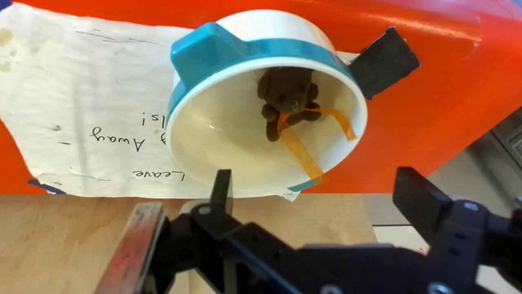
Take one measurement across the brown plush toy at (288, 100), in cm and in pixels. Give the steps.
Actual span ≈ 3.8 cm
Edges: (263, 106), (317, 95)
Apparent span = √((317 − 263)² + (106 − 95)²) = 55 px
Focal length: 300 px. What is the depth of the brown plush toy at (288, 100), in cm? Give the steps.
Depth = focal length × actual span ÷ apparent span = 300 × 3.8 ÷ 55 = 20.7 cm
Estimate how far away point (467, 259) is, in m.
0.081
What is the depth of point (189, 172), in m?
0.208
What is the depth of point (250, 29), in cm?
16.9
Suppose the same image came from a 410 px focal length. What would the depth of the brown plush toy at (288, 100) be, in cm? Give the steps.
Depth = focal length × actual span ÷ apparent span = 410 × 3.8 ÷ 55 = 28.3 cm
